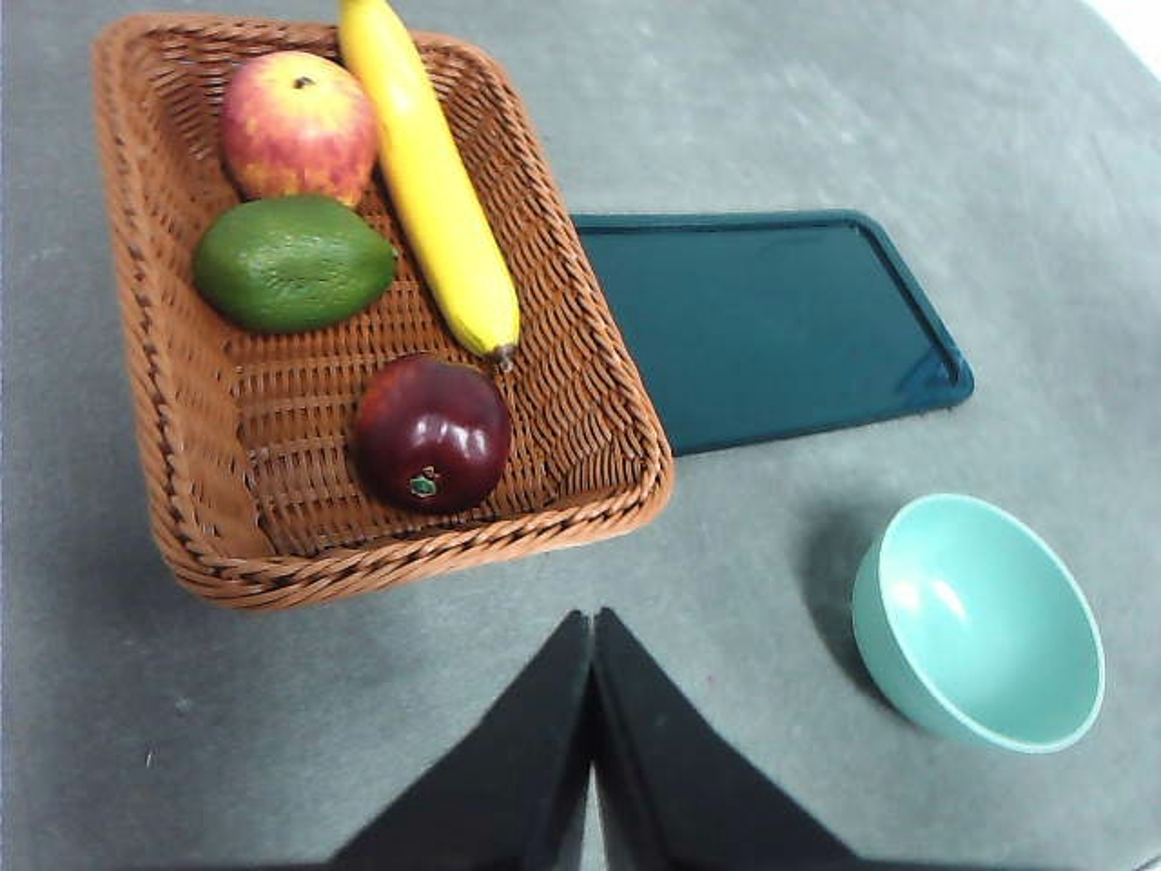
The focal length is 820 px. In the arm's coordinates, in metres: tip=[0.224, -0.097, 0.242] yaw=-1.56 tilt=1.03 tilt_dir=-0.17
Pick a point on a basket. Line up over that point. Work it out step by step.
Basket: at (175, 389)
Going straight down, the gripper lands: below the image
Error right in the image ~ -0.112 m
Error up in the image ~ 0.138 m
Image right, in the arm's axes = (cos(yaw), sin(yaw)) = (cos(-1.56), sin(-1.56)) = (0.011, -1.000)
Image up, in the arm's axes = (-sin(yaw), cos(yaw)) = (1.000, 0.011)
Move = error right * image right + error up * image up = -0.112 * (0.011, -1.000) + 0.138 * (1.000, 0.011) = (0.137, 0.114) m
Target = tip + move = (0.224, -0.097) + (0.137, 0.114) = (0.361, 0.017) m
Distance to move = sqrt(0.137**2 + 0.114**2) = 0.178 m
Lined up to begin with (within 0.02 m)? 0.178 >= 0.02, so no
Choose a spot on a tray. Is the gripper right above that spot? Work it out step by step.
Tray: at (773, 329)
Going straight down, the gripper lands: below the image
Error right in the image ~ 0.175 m
Error up in the image ~ 0.304 m
Image right, in the arm's axes = (cos(yaw), sin(yaw)) = (cos(-1.56), sin(-1.56)) = (0.011, -1.000)
Image up, in the arm's axes = (-sin(yaw), cos(yaw)) = (1.000, 0.011)
Move = error right * image right + error up * image up = 0.175 * (0.011, -1.000) + 0.304 * (1.000, 0.011) = (0.306, -0.172) m
Target = tip + move = (0.224, -0.097) + (0.306, -0.172) = (0.530, -0.269) m
Distance to move = sqrt(0.306**2 + (-0.172)**2) = 0.351 m
Lined up (within 0.02 m)? 0.351 >= 0.02, so no
